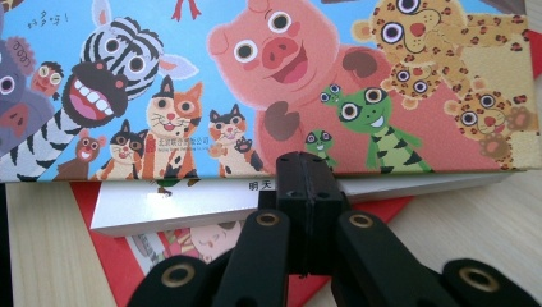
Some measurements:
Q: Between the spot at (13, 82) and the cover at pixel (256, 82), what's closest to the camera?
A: The cover at pixel (256, 82).
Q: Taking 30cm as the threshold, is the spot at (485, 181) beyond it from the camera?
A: Nope.
